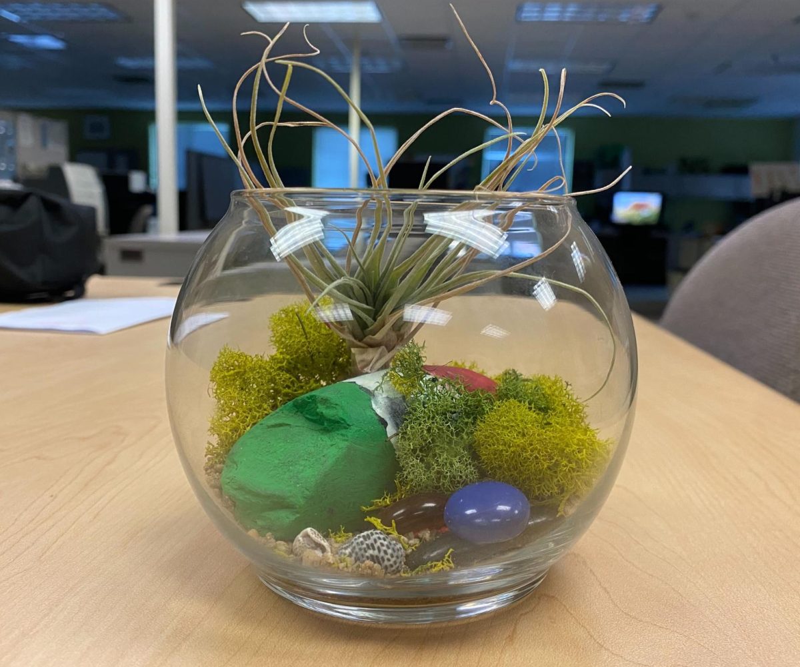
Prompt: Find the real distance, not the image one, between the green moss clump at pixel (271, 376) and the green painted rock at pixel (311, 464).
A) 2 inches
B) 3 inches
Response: A)

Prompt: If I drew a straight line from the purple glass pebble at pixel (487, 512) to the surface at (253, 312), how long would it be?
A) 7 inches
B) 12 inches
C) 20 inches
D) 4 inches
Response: D)

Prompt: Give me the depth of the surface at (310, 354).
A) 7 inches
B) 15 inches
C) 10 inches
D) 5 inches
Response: B)

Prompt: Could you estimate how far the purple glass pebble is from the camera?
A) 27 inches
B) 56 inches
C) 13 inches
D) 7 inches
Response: C)

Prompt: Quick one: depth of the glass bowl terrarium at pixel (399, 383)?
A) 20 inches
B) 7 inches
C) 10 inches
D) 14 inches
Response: D)

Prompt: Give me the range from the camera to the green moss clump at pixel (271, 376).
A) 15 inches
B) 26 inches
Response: A)

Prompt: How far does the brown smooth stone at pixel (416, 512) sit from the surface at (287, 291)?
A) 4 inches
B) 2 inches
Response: A)

